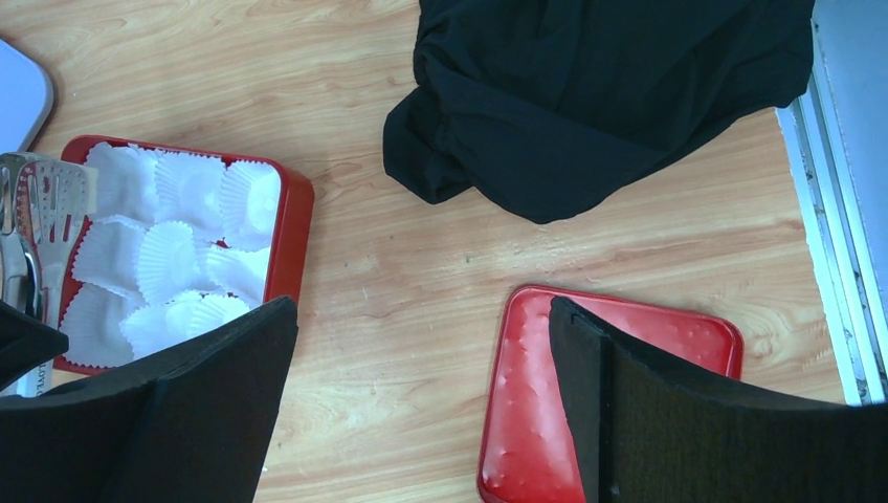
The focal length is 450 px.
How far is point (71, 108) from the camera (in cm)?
41.0
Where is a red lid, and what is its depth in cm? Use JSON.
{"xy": [528, 472], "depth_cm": 36.9}
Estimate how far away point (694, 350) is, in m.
0.360
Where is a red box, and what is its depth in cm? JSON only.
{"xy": [297, 193], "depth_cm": 35.5}
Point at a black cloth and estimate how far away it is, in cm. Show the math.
Location: (575, 91)
Endpoints: (392, 111), (753, 111)
Apparent span = 753 - 392 = 361 px
Physical span ≈ 27.9 cm
Distance from the camera = focal length × physical span / apparent span = 450 × 27.9 / 361 = 34.8 cm
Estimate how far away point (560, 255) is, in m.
0.372
